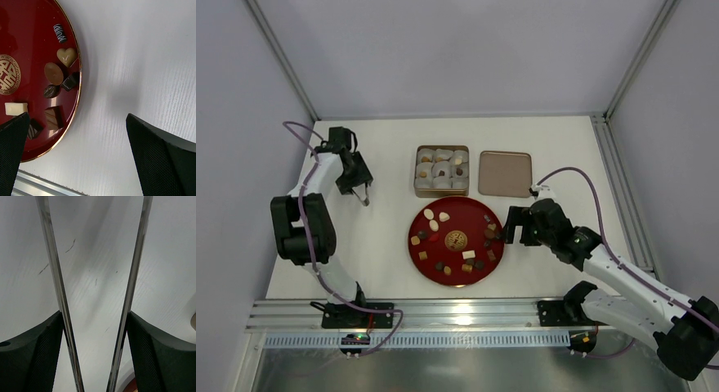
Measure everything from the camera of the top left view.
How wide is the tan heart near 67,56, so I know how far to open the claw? 2.7 cm
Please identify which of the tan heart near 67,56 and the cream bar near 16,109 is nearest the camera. the tan heart
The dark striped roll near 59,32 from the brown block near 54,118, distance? 12.4 cm
